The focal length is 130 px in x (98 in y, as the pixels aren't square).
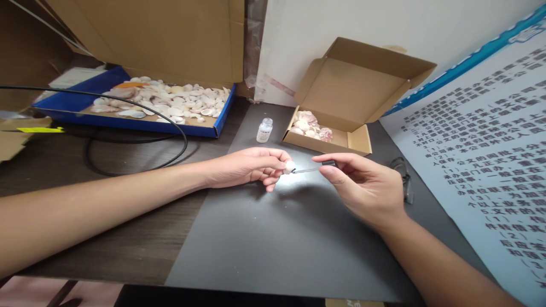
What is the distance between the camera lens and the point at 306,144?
0.27m

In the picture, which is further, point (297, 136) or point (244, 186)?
point (297, 136)

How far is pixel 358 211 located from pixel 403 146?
33.7cm

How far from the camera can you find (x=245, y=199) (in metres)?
0.20

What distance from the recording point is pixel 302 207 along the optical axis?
207 mm

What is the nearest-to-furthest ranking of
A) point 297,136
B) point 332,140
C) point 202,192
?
point 202,192 → point 297,136 → point 332,140

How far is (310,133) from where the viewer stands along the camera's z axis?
28.7 centimetres

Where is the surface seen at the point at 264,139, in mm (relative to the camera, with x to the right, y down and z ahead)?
(-10, -33, 261)

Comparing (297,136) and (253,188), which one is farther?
(297,136)

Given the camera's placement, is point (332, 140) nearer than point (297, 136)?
No

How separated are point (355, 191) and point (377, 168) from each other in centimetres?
3.8

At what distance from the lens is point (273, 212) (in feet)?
0.64

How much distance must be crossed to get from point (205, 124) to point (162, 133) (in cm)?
7.5

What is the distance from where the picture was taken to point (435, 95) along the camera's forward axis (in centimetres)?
30.2

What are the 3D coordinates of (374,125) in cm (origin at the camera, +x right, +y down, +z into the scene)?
(32.6, -10.8, 41.5)

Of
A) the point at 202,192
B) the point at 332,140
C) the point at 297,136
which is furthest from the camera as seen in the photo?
the point at 332,140

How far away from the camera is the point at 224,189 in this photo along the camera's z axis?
0.20 m

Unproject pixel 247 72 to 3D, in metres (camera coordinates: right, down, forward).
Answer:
(-0.047, -0.229, 0.291)

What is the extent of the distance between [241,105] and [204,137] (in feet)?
0.52

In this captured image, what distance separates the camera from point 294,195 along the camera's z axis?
218mm

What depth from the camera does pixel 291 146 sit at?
0.958 ft

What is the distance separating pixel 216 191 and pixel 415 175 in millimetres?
426

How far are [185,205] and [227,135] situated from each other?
0.17 m
